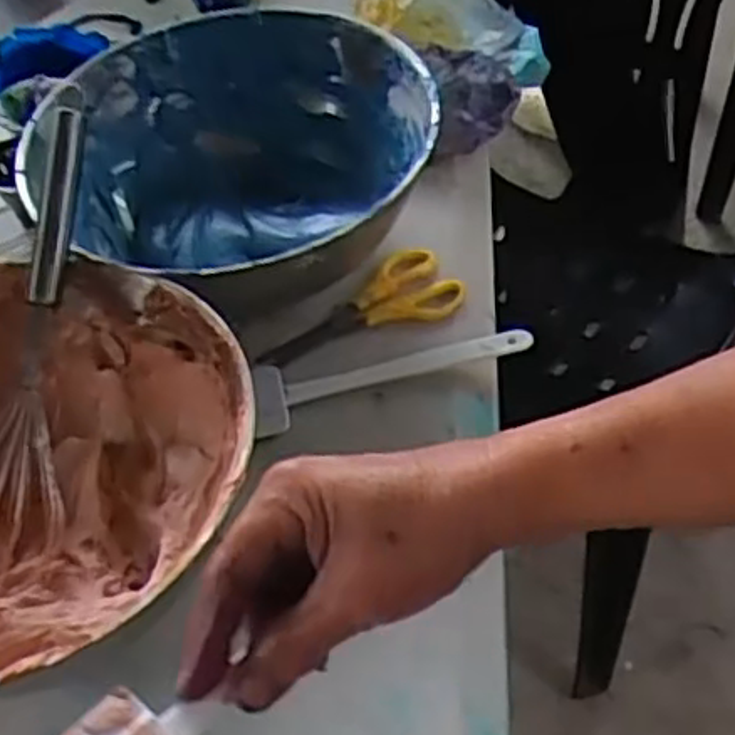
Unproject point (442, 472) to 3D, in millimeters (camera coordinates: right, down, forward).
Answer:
(26, 37, 353)

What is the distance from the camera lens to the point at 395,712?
461 millimetres

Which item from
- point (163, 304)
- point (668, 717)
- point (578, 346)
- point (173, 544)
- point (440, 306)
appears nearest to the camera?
point (173, 544)

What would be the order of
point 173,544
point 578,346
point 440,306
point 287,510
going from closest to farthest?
point 287,510 < point 173,544 < point 440,306 < point 578,346

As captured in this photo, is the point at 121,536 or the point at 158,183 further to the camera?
the point at 158,183

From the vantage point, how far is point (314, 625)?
347 millimetres

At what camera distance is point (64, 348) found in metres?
0.558

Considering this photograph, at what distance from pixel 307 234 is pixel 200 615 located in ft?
1.126

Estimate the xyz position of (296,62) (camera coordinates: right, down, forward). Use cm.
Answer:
(-4.7, -20.1, 68.6)

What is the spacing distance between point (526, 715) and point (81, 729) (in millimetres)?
948

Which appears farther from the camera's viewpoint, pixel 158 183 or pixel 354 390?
pixel 158 183

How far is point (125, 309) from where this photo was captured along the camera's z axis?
54.8 cm

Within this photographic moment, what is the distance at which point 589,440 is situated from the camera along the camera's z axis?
0.347 m

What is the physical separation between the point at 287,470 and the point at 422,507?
0.050 m

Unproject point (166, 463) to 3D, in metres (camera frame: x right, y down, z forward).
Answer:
(-0.107, 0.052, 0.539)

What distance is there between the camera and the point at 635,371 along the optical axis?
3.442ft

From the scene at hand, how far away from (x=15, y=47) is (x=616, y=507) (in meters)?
0.581

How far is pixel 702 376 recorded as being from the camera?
0.351 meters

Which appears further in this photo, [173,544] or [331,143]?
[331,143]

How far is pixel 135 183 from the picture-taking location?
0.683m

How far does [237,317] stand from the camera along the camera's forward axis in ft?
2.057

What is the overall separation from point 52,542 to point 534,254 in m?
0.771

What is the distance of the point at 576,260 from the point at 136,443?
2.363ft
